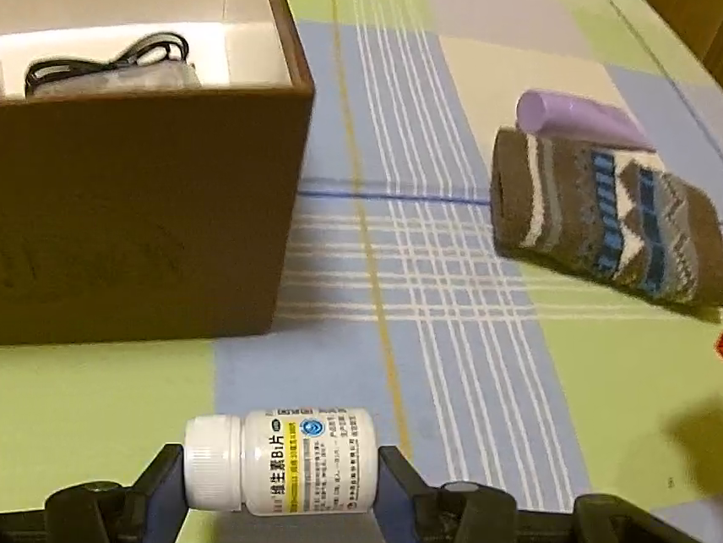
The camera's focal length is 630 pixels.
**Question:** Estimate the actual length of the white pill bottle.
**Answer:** It comes to about 4.4 cm.

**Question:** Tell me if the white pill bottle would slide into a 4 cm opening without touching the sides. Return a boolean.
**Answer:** True

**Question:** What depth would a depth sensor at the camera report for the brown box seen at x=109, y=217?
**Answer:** Depth: 18.5 cm.

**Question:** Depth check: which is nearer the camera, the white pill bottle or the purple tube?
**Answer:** The white pill bottle is closer to the camera.

